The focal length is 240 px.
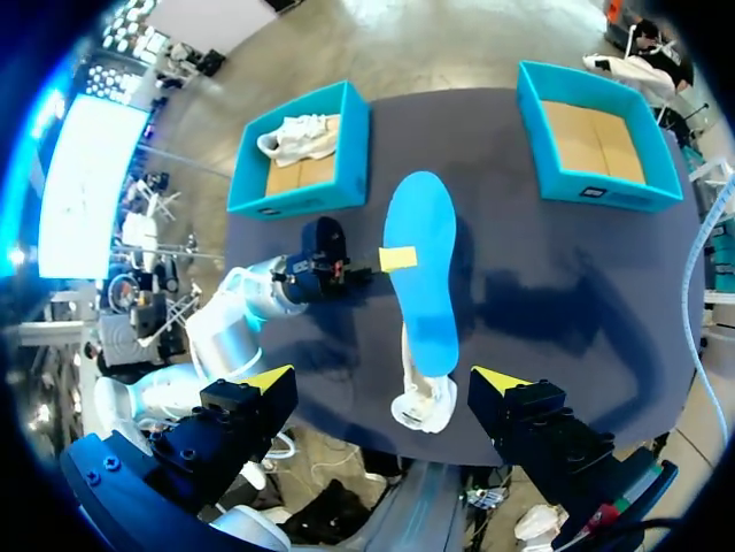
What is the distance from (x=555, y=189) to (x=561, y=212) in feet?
0.257

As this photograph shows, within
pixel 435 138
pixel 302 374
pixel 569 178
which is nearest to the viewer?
pixel 569 178

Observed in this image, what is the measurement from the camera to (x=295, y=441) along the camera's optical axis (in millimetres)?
1635

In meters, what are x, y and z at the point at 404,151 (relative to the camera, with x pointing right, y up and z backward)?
(0.051, 0.319, -0.525)

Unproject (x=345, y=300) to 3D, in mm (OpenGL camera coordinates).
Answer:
(-93, -43, -578)

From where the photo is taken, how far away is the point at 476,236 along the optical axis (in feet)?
1.553

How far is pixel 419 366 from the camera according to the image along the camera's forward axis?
0.285 m

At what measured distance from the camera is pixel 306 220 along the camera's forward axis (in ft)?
2.035

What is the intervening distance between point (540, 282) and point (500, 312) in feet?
0.355

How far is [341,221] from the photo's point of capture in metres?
0.582

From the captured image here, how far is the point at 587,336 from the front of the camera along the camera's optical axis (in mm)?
379

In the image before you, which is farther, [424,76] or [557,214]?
[424,76]

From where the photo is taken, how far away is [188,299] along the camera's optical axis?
218.8 centimetres

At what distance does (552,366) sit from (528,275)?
0.686ft

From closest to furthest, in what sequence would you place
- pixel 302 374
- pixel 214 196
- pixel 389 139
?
1. pixel 389 139
2. pixel 302 374
3. pixel 214 196

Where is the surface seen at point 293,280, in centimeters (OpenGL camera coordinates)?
(-12.0, 0.4, -30.6)

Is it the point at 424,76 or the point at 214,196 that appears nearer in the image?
the point at 424,76

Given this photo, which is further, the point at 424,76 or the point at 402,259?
the point at 424,76

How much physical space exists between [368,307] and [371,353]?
0.361ft

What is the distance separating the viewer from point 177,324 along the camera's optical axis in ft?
7.190

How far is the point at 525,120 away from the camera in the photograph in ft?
1.328

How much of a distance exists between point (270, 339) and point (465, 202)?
658 millimetres

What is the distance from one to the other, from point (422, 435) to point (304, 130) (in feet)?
2.698
